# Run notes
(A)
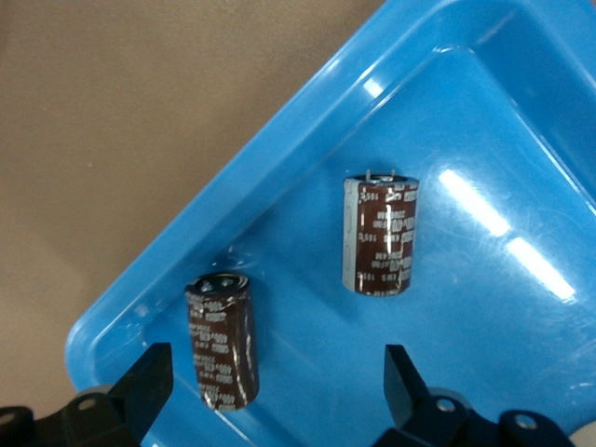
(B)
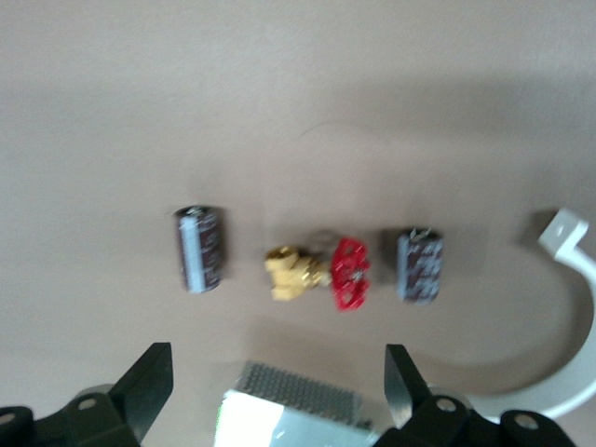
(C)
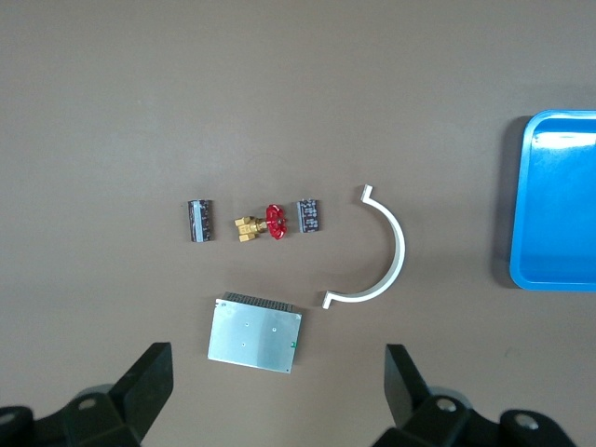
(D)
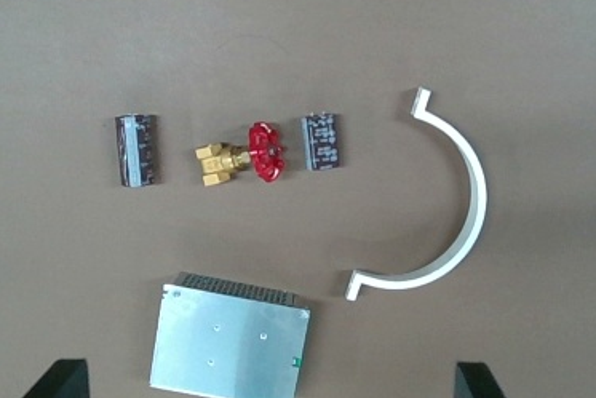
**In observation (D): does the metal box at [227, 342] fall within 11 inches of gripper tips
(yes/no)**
No

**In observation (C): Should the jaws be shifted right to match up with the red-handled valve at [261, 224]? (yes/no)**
No

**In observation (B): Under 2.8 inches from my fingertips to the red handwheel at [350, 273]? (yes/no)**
No

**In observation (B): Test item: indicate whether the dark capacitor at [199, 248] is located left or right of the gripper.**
Left

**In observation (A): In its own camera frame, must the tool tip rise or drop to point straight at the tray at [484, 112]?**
Up

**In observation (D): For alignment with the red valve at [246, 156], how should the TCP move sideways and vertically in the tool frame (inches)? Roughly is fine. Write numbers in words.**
Left by two inches, up by one inch

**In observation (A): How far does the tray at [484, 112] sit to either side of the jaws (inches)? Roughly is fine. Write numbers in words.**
Right by three inches

